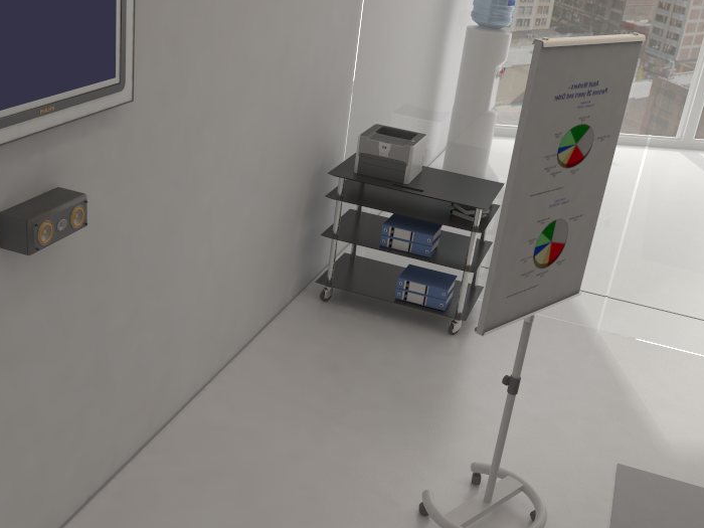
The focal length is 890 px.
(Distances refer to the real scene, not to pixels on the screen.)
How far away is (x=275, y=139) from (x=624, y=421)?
7.92 feet

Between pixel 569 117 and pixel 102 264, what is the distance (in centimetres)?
180

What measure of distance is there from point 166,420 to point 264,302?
3.68ft

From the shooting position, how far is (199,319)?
437 centimetres

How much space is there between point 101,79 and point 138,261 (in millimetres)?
885

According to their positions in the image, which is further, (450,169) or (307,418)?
(450,169)

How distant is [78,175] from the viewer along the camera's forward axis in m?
3.10

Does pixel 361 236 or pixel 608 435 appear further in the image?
pixel 361 236

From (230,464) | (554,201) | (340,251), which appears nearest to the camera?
(554,201)

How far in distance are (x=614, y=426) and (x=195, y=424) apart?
2.21 metres

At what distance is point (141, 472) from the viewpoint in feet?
12.9

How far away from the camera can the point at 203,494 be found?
383cm

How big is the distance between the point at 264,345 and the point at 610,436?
1962mm

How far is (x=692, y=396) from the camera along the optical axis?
16.8 ft

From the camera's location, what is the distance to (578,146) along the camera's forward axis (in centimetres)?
324

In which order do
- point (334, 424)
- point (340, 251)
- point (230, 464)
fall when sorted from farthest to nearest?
point (340, 251) > point (334, 424) > point (230, 464)

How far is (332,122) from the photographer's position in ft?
18.4

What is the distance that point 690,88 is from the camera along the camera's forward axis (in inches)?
202

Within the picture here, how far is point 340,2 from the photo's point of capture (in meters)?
5.22

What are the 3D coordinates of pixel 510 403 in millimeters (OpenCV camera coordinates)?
(649, 573, 3630)

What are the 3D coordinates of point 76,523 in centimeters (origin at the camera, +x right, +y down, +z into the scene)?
(-111, 104, 357)

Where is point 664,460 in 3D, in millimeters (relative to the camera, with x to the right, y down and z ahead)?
(1589, 998, 4495)
